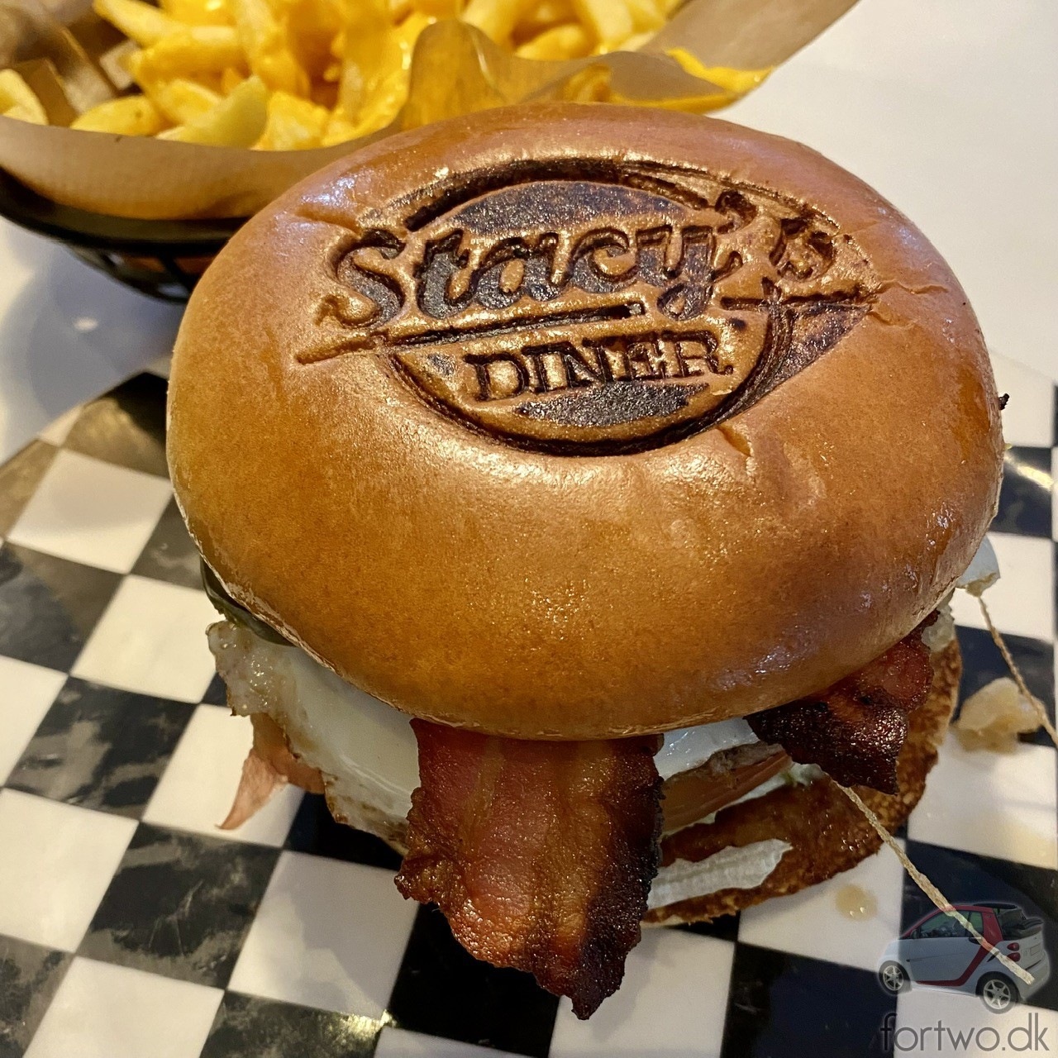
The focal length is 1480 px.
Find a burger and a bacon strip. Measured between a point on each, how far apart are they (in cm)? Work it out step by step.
Burger: at (588, 517), depth ≈ 17.7 cm
Bacon strip: at (536, 850), depth ≈ 19.5 cm
Difference in the image plane ≈ 4.4 cm
Depth difference = 19.5 − 17.7 = 1.8 cm
Total distance = √(difference in the image plane² + depth difference²) = √(4.4² + 1.8²) = 4.8 cm
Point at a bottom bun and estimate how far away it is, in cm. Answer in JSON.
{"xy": [815, 818], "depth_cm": 23.9}
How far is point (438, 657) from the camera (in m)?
0.180
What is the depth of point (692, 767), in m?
0.213
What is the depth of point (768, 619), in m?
0.179
